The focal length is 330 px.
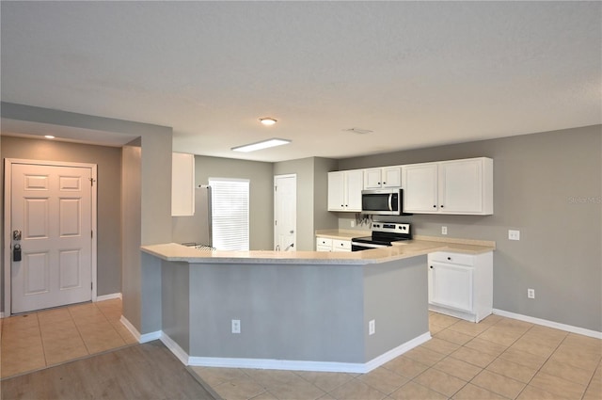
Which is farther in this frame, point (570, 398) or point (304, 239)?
point (304, 239)

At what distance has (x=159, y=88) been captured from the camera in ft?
8.19

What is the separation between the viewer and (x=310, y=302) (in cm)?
292

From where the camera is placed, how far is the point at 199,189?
16.0 feet

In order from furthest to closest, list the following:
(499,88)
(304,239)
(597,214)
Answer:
(304,239), (597,214), (499,88)

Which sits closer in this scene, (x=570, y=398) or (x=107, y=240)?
(x=570, y=398)

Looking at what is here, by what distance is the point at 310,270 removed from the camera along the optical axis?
2.92 m

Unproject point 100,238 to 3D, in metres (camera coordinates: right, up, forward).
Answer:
(-3.00, -0.58, 4.94)

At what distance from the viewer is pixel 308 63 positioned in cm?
205

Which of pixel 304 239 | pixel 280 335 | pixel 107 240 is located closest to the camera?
pixel 280 335

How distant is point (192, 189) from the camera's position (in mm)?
4223

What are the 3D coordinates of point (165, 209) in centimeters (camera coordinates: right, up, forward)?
(-152, -11, 370)

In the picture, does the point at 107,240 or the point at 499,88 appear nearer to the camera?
the point at 499,88

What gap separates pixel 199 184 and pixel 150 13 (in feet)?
15.8

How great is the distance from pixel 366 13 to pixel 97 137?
10.8 ft

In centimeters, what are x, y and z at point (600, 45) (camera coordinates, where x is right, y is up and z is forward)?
(166, 85, 183)

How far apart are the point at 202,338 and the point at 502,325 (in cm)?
352

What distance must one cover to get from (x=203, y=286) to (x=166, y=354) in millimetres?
869

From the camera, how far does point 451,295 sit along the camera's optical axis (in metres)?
4.28

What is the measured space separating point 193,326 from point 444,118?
316 centimetres

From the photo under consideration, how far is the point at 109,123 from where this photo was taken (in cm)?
335

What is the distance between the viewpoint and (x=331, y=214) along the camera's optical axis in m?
6.62

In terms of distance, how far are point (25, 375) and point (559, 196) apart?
573 cm
